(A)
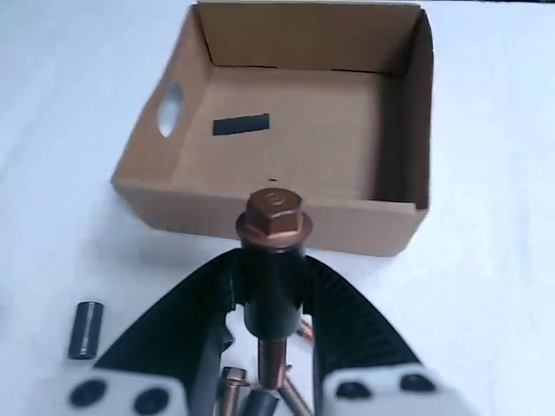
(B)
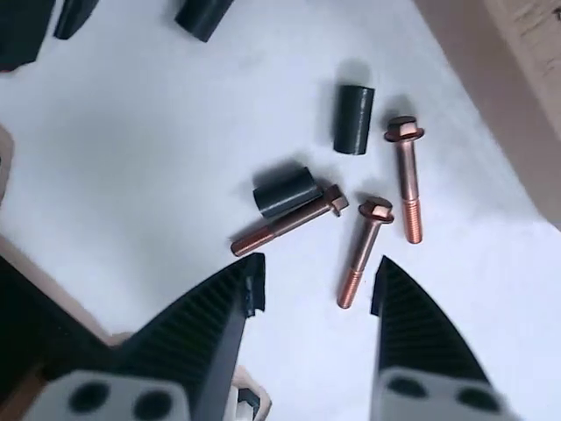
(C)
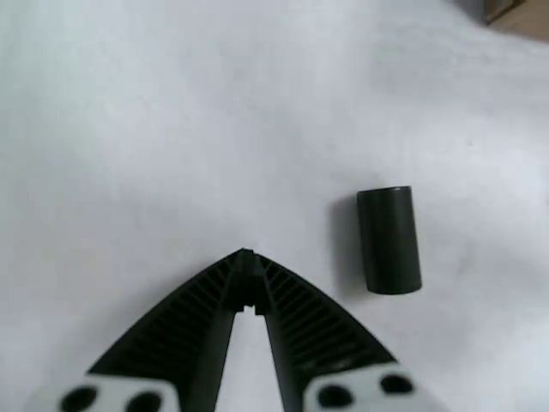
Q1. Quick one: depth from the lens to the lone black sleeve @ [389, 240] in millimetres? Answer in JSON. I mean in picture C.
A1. {"result_mm": 127}

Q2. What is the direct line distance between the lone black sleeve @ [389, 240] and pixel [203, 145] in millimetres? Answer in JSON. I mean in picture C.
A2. {"result_mm": 71}

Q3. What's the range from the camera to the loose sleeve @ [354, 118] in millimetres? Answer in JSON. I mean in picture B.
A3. {"result_mm": 192}

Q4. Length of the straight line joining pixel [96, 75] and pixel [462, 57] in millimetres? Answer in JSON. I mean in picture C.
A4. {"result_mm": 131}

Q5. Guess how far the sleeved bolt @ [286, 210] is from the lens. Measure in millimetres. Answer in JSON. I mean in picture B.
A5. {"result_mm": 218}

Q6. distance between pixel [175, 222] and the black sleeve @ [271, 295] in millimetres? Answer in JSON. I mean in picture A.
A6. {"result_mm": 169}

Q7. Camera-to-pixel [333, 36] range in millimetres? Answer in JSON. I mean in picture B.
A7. {"result_mm": 193}

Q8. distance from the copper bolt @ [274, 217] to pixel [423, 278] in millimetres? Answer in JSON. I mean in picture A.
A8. {"result_mm": 185}

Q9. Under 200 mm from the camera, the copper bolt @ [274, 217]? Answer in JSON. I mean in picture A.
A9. {"result": true}

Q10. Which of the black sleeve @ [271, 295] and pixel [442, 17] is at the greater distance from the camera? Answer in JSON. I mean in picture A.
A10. {"result": "pixel [442, 17]"}

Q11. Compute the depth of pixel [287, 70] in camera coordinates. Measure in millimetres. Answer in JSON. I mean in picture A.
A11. {"result_mm": 377}

